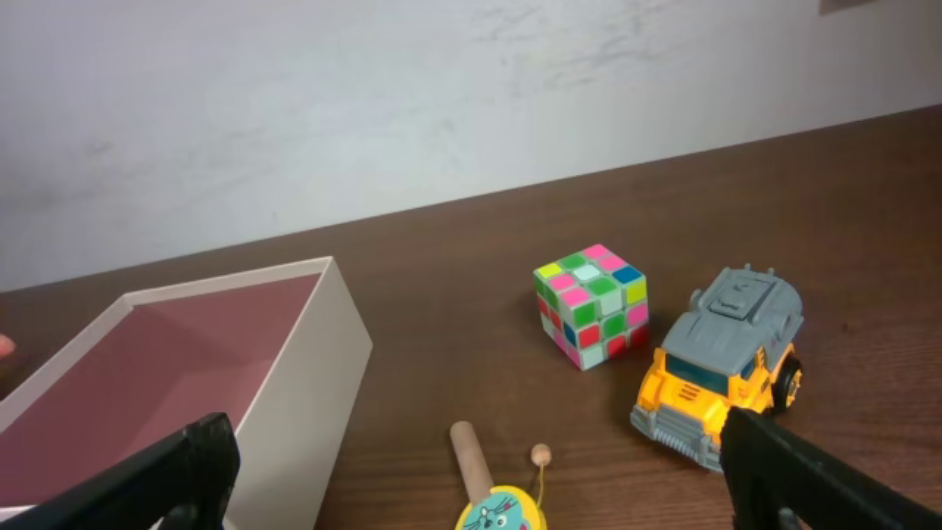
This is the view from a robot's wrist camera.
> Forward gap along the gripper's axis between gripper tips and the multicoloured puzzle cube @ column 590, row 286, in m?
0.207
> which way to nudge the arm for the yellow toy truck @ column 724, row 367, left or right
right
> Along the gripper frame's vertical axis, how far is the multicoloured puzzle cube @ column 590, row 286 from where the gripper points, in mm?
down 73
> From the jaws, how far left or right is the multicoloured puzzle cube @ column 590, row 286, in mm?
right 80
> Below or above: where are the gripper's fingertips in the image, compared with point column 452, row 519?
above
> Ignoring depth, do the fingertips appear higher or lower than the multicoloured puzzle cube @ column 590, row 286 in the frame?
lower
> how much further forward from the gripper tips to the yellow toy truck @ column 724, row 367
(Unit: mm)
112
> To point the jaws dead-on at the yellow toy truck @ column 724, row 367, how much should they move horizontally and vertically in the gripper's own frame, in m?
right 0.121, then down 0.066
